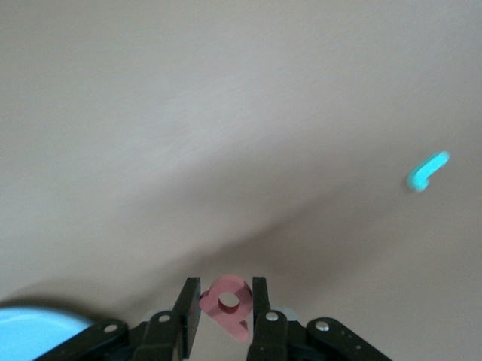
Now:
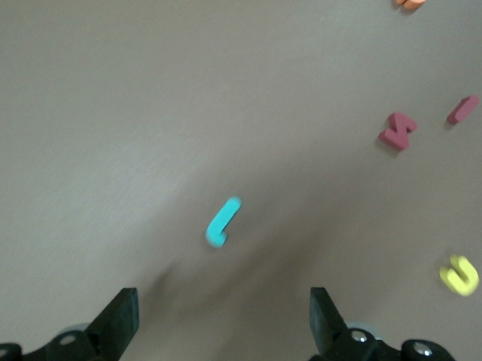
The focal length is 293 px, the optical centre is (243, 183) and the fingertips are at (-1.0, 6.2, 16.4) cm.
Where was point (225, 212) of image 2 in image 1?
[436, 163]
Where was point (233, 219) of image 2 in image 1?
[439, 170]
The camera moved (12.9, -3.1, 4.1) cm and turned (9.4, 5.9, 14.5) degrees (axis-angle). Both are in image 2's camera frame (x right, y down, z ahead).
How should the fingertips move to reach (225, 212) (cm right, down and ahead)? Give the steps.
Match in image 1: (436, 163)
Lens distortion: small
With the camera's turn undone = (436, 163) rotated by (-9.4, -5.9, -14.5) degrees = (390, 170)
Disparity in x = 390 - 225 = 165 px
Pixels from centre = 390 - 243 = 147 px
Depth = (focal length * move right - pixels from centre * move ahead) / disparity = (293 * 12.9 - 147 * 4.1) / 165 = (3779.7 - 602.7) / 165 = 3177 / 165 = 19.3 cm
Right of the camera = (x - centre x) * depth / focal length = (225 - 243) * 19.3 / 293 = -1.2 cm
Down from the camera = (y - centre y) * depth / focal length = (212 - 183) * 19.3 / 293 = 1.9 cm
From the fingertips = (right, down, depth) - fingertips = (-1.2, 1.9, 19.3) - (-1.0, 6.2, 16.4) = (-0.2, -4.3, 2.9) cm
Between the fingers? no
